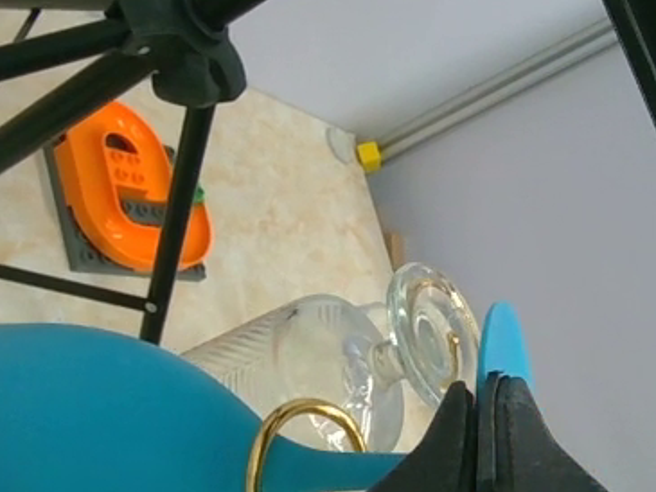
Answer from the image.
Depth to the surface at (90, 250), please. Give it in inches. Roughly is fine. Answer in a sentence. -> From where the picture was taken, the surface at (90, 250) is about 25 in away.
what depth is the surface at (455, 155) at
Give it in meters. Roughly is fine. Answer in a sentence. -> The surface at (455, 155) has a depth from the camera of 1.06 m.
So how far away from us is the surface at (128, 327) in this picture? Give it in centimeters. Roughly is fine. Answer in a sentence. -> The z-distance from the camera to the surface at (128, 327) is 63 cm.
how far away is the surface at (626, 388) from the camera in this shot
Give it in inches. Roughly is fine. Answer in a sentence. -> Seen from the camera, the surface at (626, 388) lies at a depth of 34 in.
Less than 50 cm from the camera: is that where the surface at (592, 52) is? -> no
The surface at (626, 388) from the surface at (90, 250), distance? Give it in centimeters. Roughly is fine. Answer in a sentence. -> In the real scene, the surface at (626, 388) and the surface at (90, 250) are separated by 61 cm, point to point.
